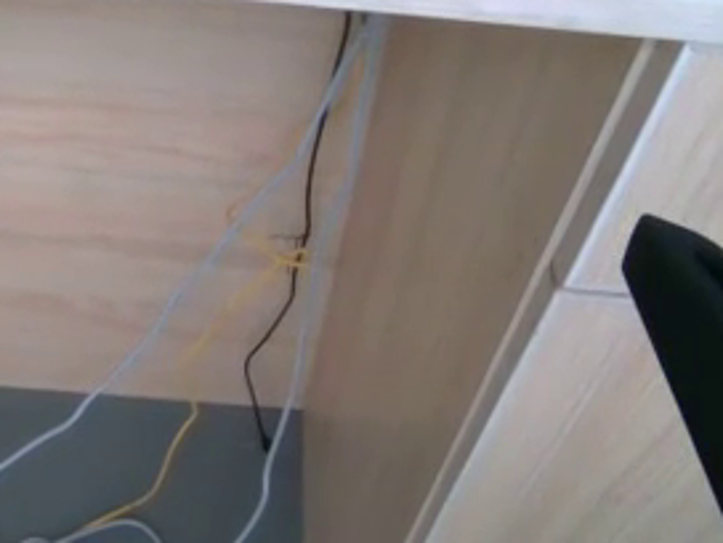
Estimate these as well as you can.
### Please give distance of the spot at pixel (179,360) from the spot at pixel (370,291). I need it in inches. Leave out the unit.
17.9

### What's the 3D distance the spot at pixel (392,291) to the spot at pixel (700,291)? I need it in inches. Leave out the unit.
24.3

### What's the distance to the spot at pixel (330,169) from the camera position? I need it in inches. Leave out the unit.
37.2

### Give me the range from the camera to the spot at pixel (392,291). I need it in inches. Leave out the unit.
28.9

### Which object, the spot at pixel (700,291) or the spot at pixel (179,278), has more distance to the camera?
spot at pixel (179,278)

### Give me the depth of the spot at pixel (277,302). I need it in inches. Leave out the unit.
43.7

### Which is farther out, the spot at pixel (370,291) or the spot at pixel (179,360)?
spot at pixel (179,360)

